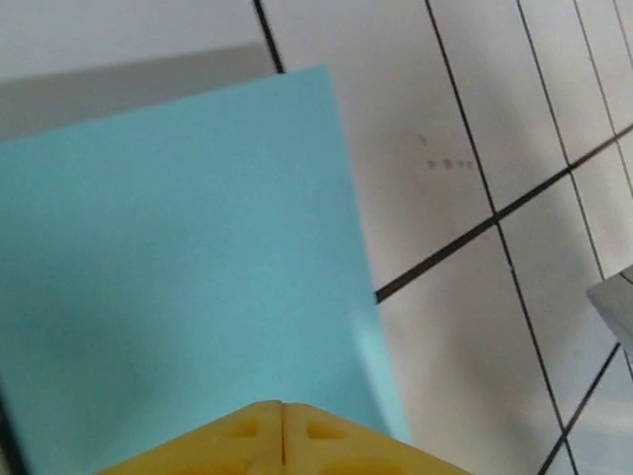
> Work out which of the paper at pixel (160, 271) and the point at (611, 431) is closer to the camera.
The paper at pixel (160, 271).
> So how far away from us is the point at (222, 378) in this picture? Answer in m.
Approx. 0.126 metres.
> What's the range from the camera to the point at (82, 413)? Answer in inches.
Approx. 4.0 inches.
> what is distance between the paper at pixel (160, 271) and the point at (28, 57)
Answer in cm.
Approx. 5.2 centimetres.
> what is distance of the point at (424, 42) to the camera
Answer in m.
Approx. 0.220 metres.
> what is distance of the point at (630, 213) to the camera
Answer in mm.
Approx. 376 millimetres.
